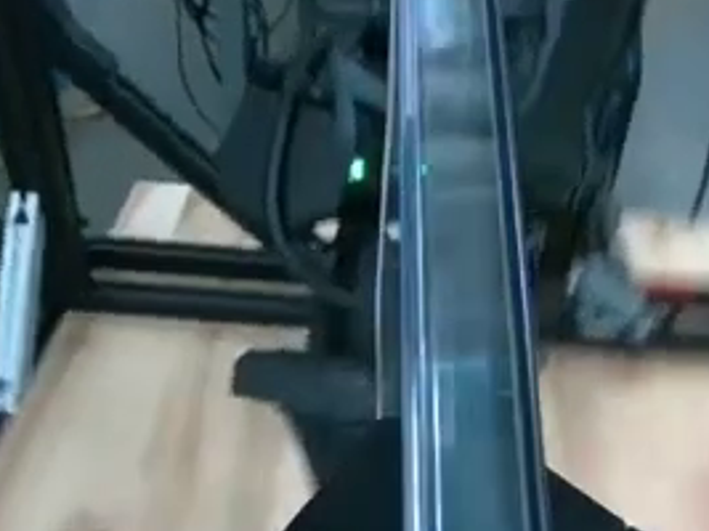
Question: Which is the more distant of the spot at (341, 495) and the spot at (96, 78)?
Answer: It's the spot at (96, 78).

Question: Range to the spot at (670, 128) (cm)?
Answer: Estimated at 274.3 cm.

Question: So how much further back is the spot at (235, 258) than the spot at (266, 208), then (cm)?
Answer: 34.3 cm more distance.

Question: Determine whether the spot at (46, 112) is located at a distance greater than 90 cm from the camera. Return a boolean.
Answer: False

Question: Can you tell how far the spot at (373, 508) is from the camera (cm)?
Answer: It's about 7.7 cm away.

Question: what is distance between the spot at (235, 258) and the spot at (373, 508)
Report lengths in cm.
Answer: Roughly 62.2 cm.

